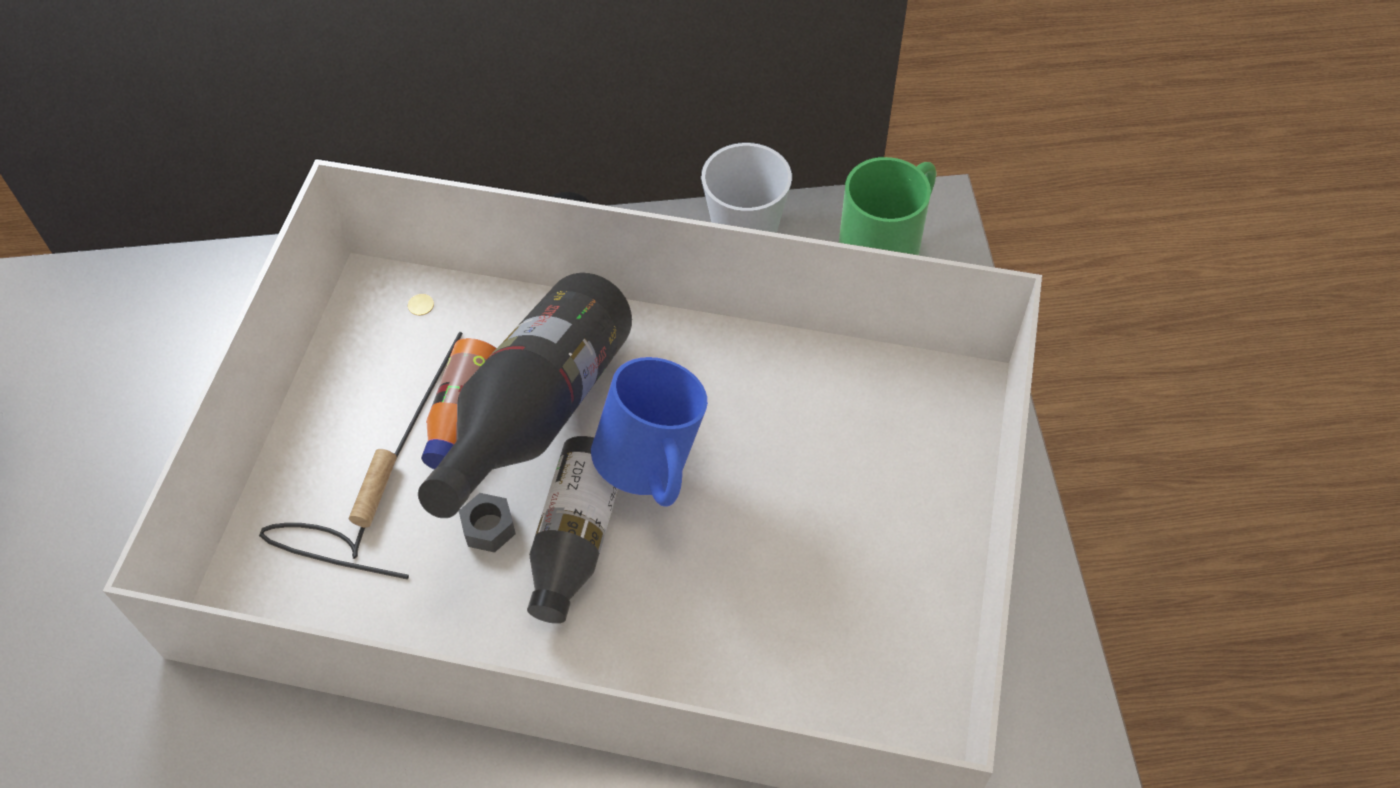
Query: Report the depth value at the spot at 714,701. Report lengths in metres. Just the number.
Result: 0.993
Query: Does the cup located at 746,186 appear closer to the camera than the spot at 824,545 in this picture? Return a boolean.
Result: false
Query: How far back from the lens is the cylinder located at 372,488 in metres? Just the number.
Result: 1.068
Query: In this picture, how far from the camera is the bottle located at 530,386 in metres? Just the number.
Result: 0.964
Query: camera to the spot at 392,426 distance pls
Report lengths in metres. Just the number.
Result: 1.124
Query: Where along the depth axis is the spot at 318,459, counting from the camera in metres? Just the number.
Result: 1.108
